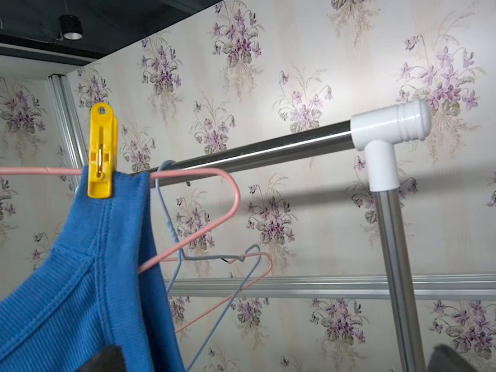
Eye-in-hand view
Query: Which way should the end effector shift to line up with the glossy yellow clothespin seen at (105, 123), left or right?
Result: left
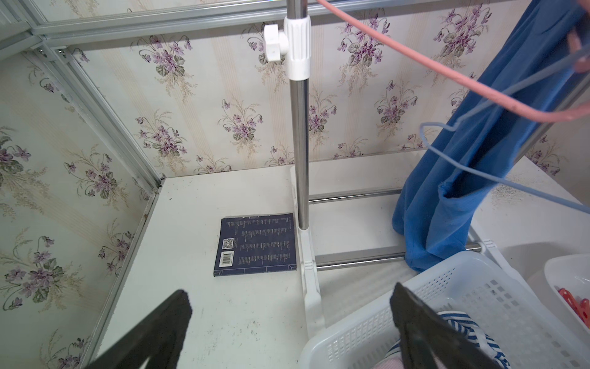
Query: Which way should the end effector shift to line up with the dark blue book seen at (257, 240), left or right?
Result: left
